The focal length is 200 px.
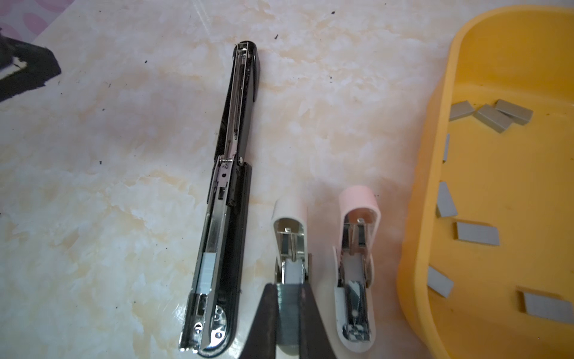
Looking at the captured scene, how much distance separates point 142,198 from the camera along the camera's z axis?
0.215 meters

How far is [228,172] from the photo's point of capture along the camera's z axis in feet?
0.591

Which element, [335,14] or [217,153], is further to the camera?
[335,14]

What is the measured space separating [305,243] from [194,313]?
3.67 inches

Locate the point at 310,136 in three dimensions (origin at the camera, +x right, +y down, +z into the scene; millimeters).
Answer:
(27, -42, 212)

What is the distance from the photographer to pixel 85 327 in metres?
0.179

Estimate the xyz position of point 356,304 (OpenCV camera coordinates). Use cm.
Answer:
(5.0, 8.2, 14.1)

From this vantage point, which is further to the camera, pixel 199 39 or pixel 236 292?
pixel 199 39

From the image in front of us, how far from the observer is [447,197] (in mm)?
165

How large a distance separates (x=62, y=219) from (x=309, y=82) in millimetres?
310

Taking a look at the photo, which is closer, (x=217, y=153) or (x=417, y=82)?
(x=217, y=153)

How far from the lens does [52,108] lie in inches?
11.20

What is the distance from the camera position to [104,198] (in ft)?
0.728

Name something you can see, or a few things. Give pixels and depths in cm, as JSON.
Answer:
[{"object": "small white stapler", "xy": [290, 211], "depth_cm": 11.5}, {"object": "yellow tray", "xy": [435, 156], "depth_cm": 11.9}, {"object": "small pink stapler", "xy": [357, 199], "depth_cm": 11.4}, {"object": "pale strip", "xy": [205, 273], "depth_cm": 15.0}, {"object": "long black stapler", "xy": [229, 192], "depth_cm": 17.2}]

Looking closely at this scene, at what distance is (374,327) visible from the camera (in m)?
0.146

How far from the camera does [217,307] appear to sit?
15.8 centimetres

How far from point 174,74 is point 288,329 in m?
0.312

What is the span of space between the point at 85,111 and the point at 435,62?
44.0 cm
